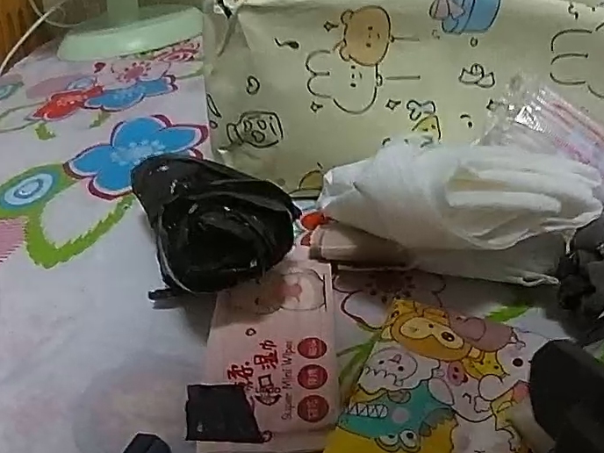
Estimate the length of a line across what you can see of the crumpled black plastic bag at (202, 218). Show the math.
True span ≈ 4.1 cm
Endpoints: (152, 235), (284, 191)
Apparent span = √((284 - 152)² + (235 - 191)²) = 139 px
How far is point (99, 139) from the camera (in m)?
0.300
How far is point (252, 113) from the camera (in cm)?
20.4
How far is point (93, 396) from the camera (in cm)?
15.4
